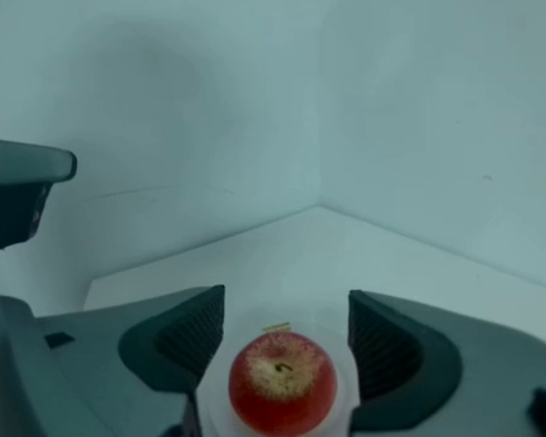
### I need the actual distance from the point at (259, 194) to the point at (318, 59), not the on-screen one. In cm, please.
41.8

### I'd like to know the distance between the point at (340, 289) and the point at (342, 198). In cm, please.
29.6

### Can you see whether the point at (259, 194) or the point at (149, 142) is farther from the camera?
point at (259, 194)

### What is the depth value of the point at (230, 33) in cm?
31.2

